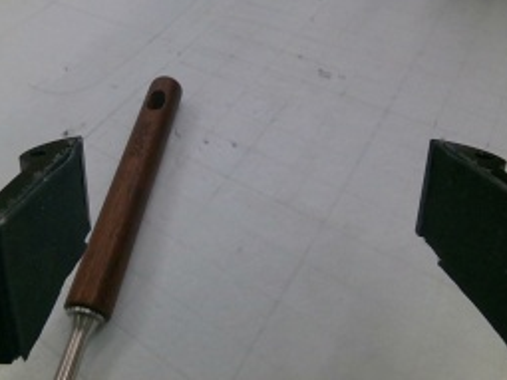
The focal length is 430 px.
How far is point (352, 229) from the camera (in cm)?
17.9
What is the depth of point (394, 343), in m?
0.148
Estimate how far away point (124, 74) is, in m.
0.262
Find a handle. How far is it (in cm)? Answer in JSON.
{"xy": [94, 289], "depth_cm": 15.3}
